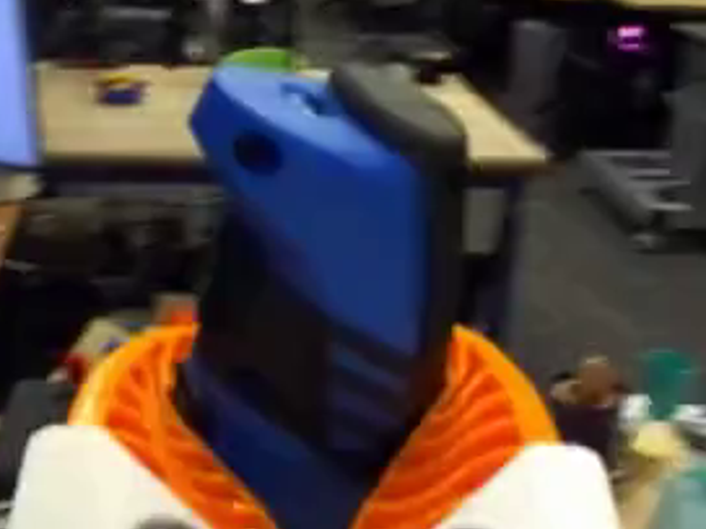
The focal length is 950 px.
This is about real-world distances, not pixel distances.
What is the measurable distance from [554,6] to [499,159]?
3835 mm

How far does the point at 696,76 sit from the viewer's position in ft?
14.561

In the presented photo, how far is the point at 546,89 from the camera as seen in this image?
5.853m

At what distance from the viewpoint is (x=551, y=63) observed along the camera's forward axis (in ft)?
19.132

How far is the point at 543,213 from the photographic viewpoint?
4523mm

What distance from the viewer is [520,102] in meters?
5.912

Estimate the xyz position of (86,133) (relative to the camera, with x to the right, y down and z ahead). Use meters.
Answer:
(-0.663, -0.326, 2.331)

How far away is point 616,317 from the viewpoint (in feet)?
11.492

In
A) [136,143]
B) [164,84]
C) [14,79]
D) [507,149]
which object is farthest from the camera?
[164,84]

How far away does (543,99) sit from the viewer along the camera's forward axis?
5.854m

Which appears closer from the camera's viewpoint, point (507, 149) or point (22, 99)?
point (22, 99)

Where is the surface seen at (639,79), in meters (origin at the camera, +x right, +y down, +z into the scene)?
(1.553, -1.011, 5.345)

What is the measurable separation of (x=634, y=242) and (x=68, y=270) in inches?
115.19

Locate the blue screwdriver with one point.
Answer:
[328, 234]

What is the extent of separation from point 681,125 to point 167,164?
299.1cm

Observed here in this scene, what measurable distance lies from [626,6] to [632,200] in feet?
3.882

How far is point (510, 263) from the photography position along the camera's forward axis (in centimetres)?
253.3
